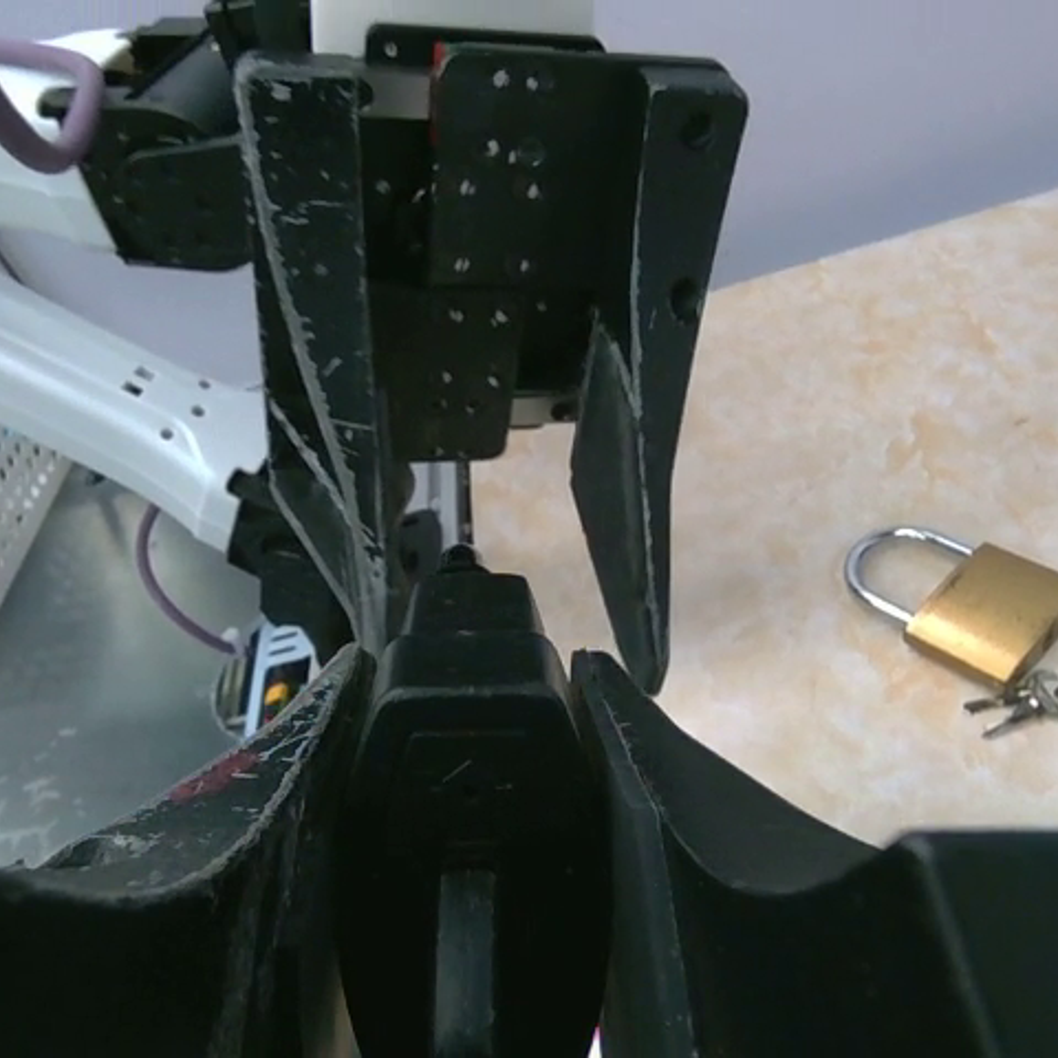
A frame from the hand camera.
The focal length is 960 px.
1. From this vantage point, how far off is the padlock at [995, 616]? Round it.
17 in
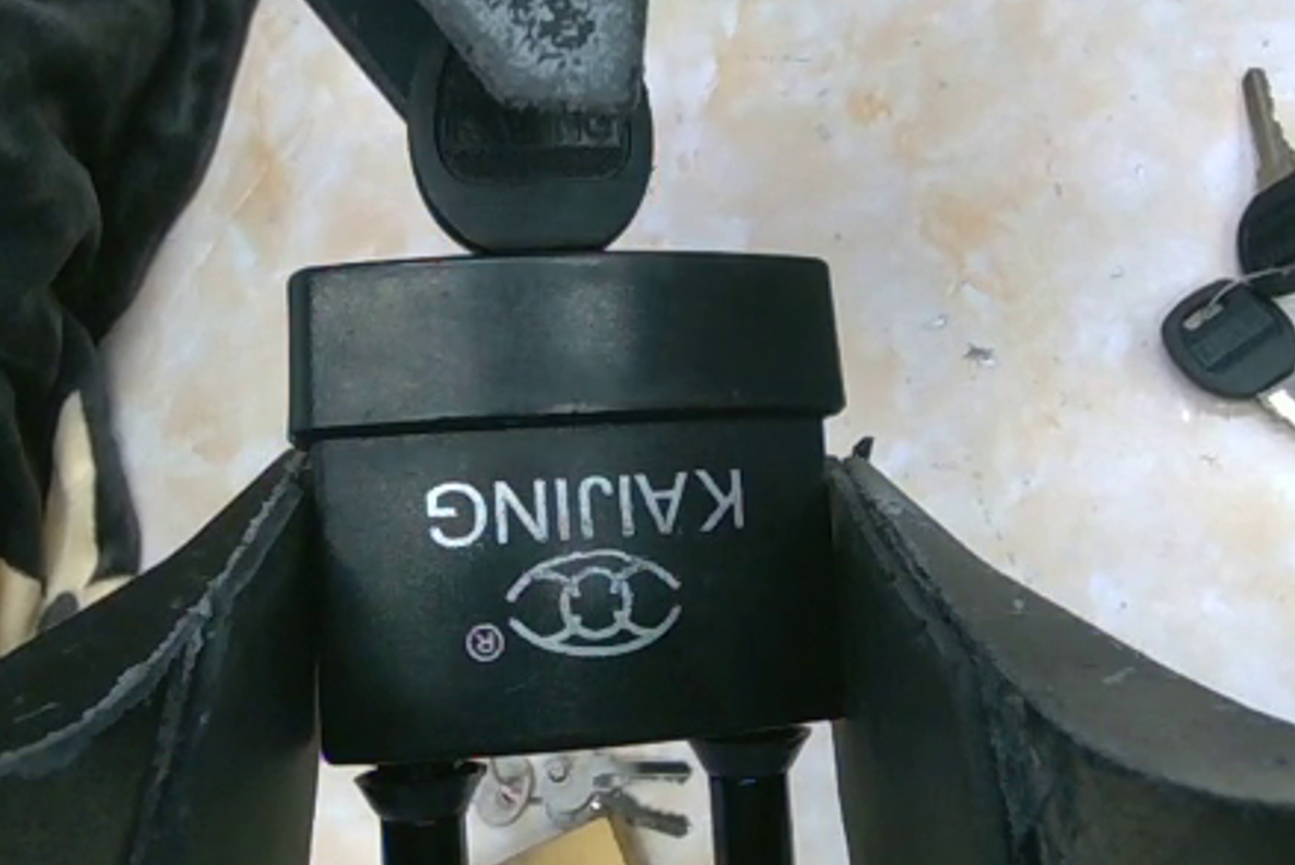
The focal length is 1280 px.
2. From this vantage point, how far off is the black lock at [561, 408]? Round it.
5 in
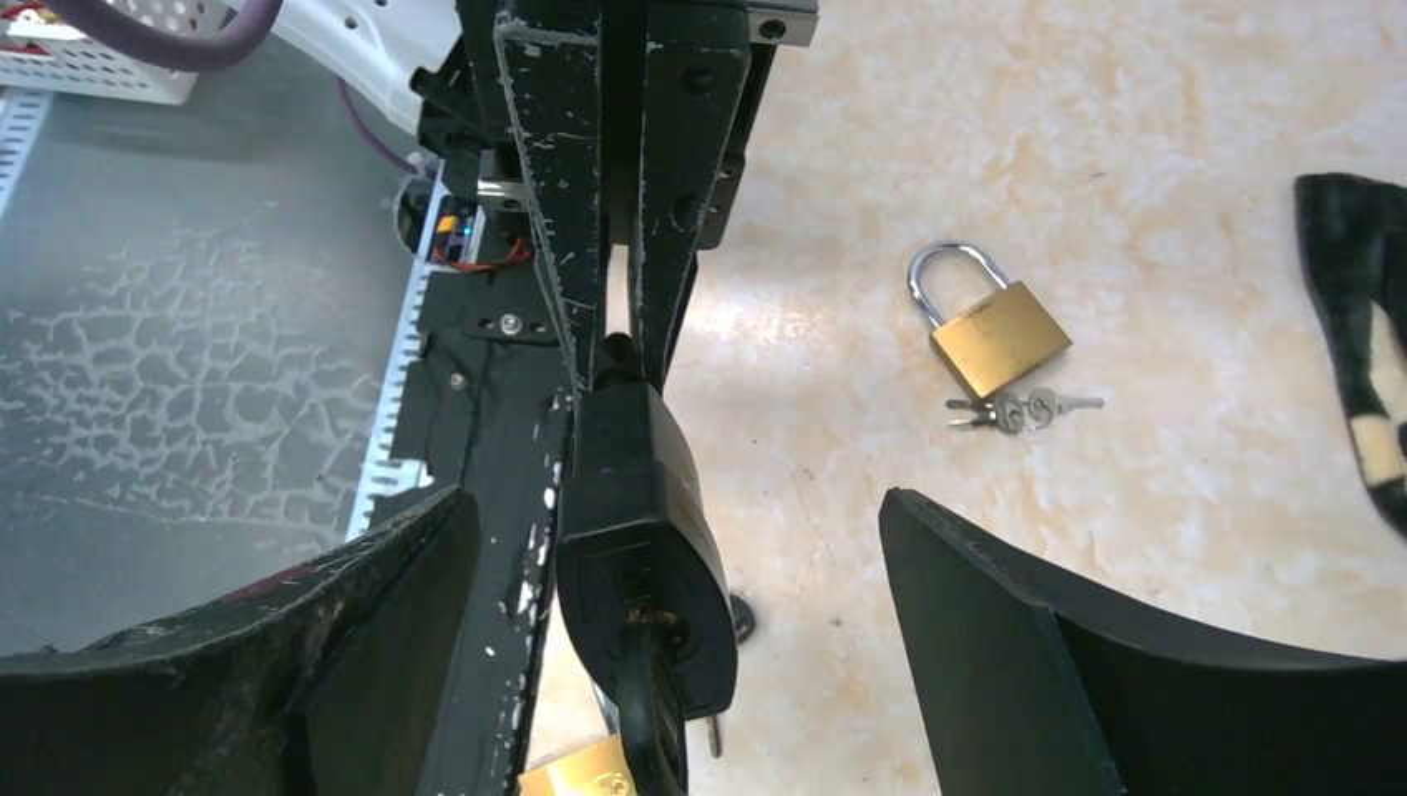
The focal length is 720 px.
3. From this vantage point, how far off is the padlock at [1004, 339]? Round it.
17 in
